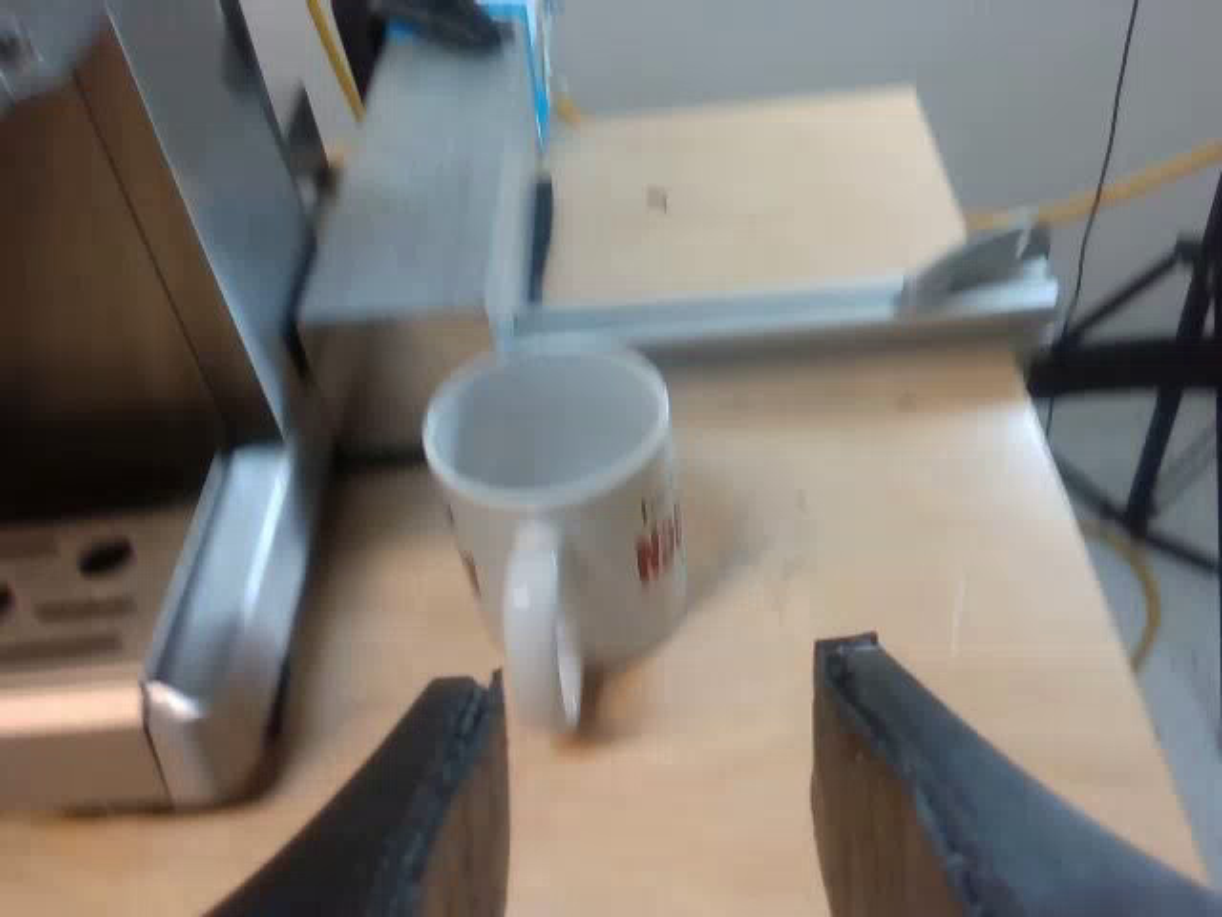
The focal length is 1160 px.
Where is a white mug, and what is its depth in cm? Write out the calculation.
Position in the image: (548, 449)
Edges: (520, 351), (630, 659)
Size in the image = √((630 - 520)² + (659 - 351)²) = 327 px
Physical size ≈ 11.5 cm
Depth = focal length × physical size / size in the image = 1160 × 11.5 / 327 = 40.8 cm
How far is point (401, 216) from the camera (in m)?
0.513
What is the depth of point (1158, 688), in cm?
125.6
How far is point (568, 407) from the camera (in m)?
0.417
